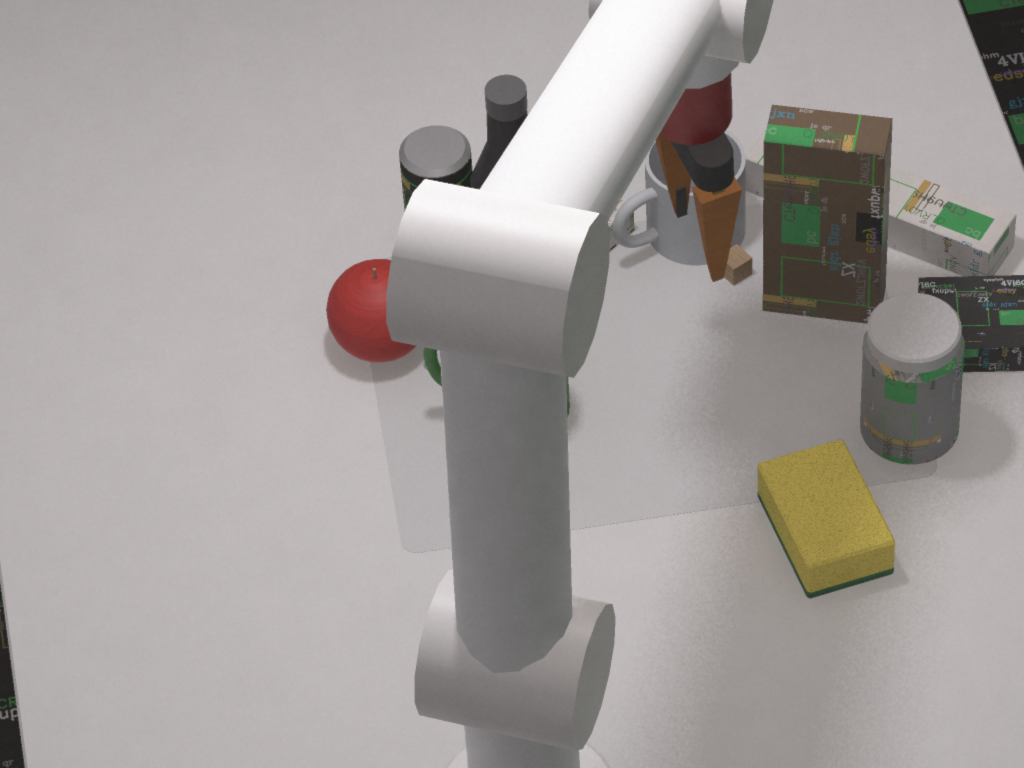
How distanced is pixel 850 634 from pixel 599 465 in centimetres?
23.5

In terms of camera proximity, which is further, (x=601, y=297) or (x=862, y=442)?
(x=862, y=442)

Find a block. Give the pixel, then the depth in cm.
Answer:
(738, 265), 291.5 cm

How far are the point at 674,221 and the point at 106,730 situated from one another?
0.59 metres

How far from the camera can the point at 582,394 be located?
2864 millimetres

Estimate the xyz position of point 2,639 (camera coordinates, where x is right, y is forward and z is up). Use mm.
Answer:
(-500, 3803, -251)

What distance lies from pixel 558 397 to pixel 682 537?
52.2cm

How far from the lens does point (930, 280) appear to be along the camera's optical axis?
2885 mm

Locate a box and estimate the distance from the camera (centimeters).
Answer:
[825, 213], 281.3 centimeters

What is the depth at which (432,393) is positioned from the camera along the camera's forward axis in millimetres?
2872

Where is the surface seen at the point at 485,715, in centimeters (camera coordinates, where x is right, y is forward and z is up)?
(-1.7, 244.2, -20.9)

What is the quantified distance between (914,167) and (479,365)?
85.5cm

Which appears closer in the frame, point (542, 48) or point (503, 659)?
point (503, 659)

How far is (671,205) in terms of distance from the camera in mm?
2899

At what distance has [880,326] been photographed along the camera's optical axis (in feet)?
8.99

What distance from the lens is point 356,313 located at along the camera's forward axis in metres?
2.84

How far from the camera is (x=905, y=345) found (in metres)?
2.73

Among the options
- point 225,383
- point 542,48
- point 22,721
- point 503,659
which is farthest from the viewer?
point 542,48

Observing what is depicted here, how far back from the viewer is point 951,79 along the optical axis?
3059mm
